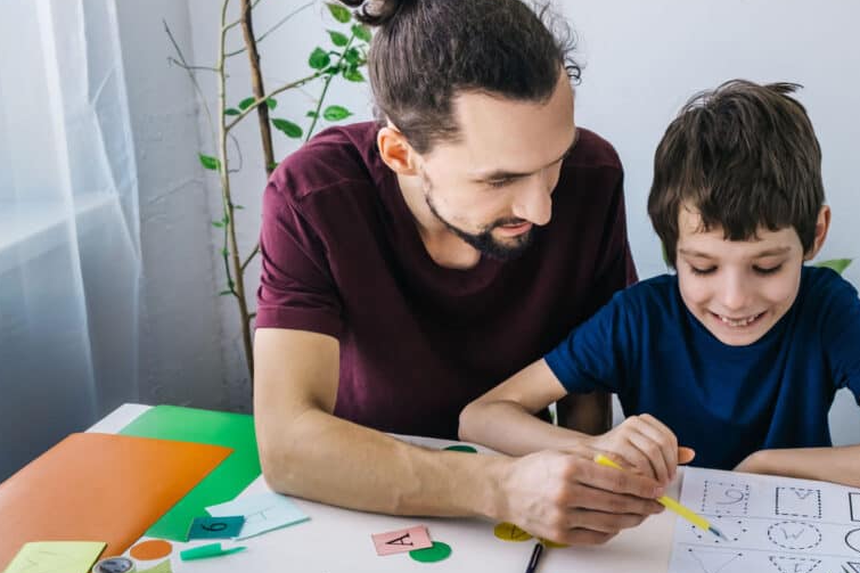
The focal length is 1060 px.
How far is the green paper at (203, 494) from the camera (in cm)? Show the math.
Edges: (119, 433), (253, 432)
Actual size ≈ 15.9 cm
Apparent size = sqrt((253 - 119)^2 + (433 - 432)^2) = 134 px
Distance from the camera = focal length * actual size / apparent size = 1060 * 15.9 / 134 = 125.8 cm
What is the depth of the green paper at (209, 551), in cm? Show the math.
Edges: (179, 556), (246, 546)
Actual size ≈ 6.5 cm
Apparent size = sqrt((246 - 179)^2 + (556 - 546)^2) = 68 px
Distance from the camera = focal length * actual size / apparent size = 1060 * 6.5 / 68 = 101.3 cm
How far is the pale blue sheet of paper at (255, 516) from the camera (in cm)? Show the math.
Edges: (207, 509), (310, 518)
Actual size ≈ 10.7 cm
Apparent size = sqrt((310 - 207)^2 + (518 - 509)^2) = 103 px
Distance from the camera = focal length * actual size / apparent size = 1060 * 10.7 / 103 = 110.1 cm
